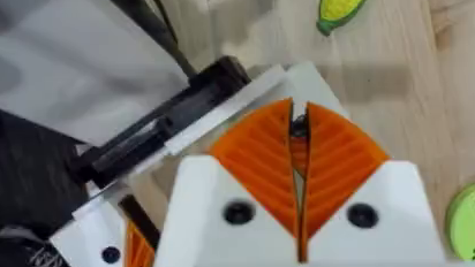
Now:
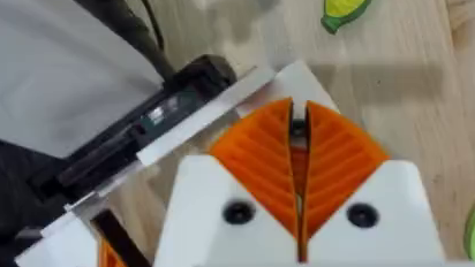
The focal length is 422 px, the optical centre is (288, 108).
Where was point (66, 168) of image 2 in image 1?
[100, 156]
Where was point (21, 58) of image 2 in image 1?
[80, 56]
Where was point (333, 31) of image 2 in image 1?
[327, 33]
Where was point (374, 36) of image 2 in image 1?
[364, 38]
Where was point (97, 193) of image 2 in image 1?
[120, 181]
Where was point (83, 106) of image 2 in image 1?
[122, 99]
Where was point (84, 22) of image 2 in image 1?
[129, 25]
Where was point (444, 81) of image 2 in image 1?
[427, 80]
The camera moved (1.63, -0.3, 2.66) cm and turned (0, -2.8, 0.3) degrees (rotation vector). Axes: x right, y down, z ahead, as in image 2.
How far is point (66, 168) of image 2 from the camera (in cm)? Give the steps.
In image 1: (100, 156)
Lens distortion: small
Corrected for the turn = (100, 156) rotated by (0, 2.8, -0.3) degrees = (124, 156)
Parallax in x = 124 − 66 = 58 px
Pixels from centre = 124 − 288 = -164 px
Depth = (focal length × move right − pixels from centre × move ahead) / parallax = (422 × 1.63 − (-164) × 2.66) / 58 = (687.86 − (-436.24)) / 58 = 1124.1 / 58 = 19.4 cm
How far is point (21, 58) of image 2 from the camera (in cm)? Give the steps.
In image 1: (80, 56)
Lens distortion: small
Corrected for the turn = (80, 56) rotated by (0, 2.8, -0.3) degrees = (105, 58)
Parallax in x = 105 − 21 = 84 px
Pixels from centre = 105 − 288 = -183 px
Depth = (focal length × move right − pixels from centre × move ahead) / parallax = (422 × 1.63 − (-183) × 2.66) / 84 = (687.86 − (-486.78)) / 84 = 1174.64 / 84 = 14.0 cm
